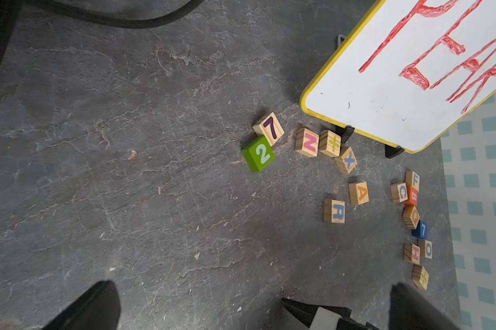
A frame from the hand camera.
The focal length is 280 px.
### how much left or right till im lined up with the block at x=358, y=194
Right by 16.5 centimetres

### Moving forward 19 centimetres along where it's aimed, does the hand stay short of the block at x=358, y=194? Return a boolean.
True

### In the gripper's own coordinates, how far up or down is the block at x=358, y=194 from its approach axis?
Down by 17.7 centimetres

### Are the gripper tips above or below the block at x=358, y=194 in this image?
Below

